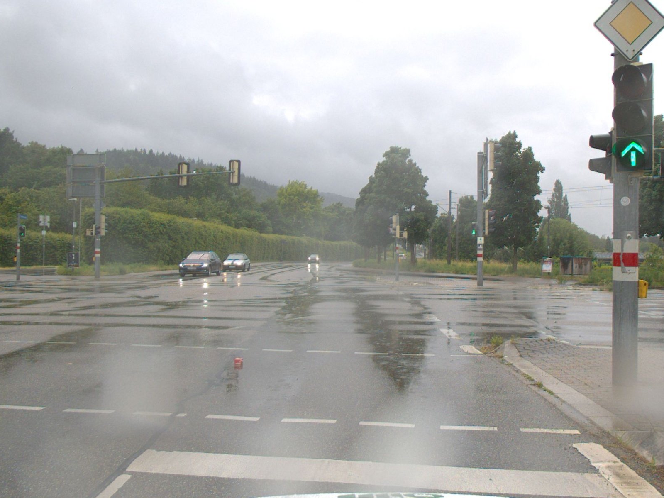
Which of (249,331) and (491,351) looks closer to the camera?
(491,351)

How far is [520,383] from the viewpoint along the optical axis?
7.67 meters

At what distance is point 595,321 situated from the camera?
7.50 meters

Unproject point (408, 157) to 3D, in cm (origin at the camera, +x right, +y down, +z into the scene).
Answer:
(624, -713, 5477)

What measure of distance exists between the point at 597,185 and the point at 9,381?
7.06 m

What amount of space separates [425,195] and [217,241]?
24436 mm

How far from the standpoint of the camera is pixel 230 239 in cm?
7607

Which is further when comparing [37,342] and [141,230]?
[141,230]

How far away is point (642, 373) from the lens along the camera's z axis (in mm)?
7780

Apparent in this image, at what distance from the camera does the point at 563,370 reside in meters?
8.38

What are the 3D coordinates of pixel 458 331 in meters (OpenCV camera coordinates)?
(2.40, 1.50, 12.65)

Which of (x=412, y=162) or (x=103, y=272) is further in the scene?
(x=412, y=162)

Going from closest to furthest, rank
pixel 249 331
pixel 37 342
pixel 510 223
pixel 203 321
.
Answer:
1. pixel 37 342
2. pixel 249 331
3. pixel 203 321
4. pixel 510 223

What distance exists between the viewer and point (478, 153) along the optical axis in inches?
1247

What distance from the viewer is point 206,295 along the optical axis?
21730 mm

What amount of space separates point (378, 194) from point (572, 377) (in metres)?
46.0

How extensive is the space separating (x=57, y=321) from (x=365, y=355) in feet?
26.1

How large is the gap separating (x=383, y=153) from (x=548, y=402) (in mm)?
48912

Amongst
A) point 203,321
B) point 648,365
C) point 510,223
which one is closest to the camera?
point 648,365

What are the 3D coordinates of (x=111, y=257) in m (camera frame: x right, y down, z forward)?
(-15.75, 0.54, 48.54)

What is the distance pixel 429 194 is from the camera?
54584 mm

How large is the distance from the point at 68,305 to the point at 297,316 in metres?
6.53

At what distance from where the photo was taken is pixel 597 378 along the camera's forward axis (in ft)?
25.6
